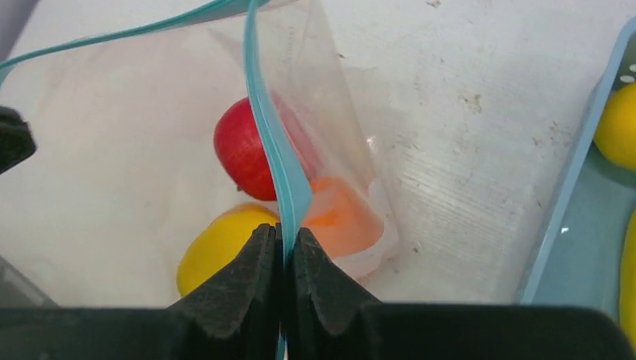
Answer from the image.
From this vantage point, how far off is the spot at pixel 53,106 (cm)? Just the number.
47.8
What's the depth of the spot at pixel 6,270 in this frame (cm)? Just the number.
45.1
How far off is the spot at pixel 19,346 from whoever took this picture (cm)? Just the number.
3.0
